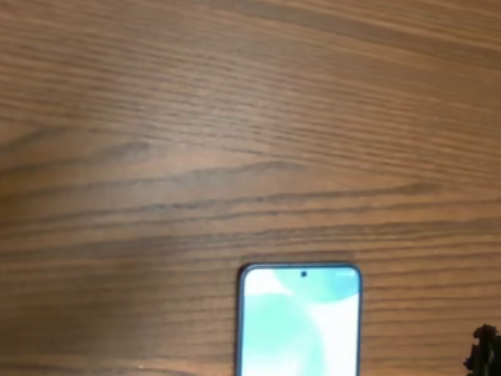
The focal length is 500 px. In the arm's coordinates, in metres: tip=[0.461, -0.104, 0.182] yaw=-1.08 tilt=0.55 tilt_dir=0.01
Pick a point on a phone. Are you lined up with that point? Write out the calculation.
Phone: at (300, 296)
Where the gripper would land: (141, 247)
Error right in the picture ≈ 0.091 m
Error up in the picture ≈ -0.029 m
Picture right, in the arm's axes = (cos(yaw), sin(yaw)) = (cos(-1.08), sin(-1.08)) = (0.471, -0.882)
Picture up, in the arm's axes = (-sin(yaw), cos(yaw)) = (0.882, 0.471)
Move = error right × picture right + error up × picture up = 0.091 × (0.471, -0.882) + (-0.029) × (0.882, 0.471) = (0.017, -0.094) m
Target = tip + move = (0.461, -0.104) + (0.017, -0.094) = (0.478, -0.198) m
Distance to move = √(0.017² + (-0.094)²) = 0.096 m
Lined up (within 0.02 m)? 0.096 ≥ 0.02, so no
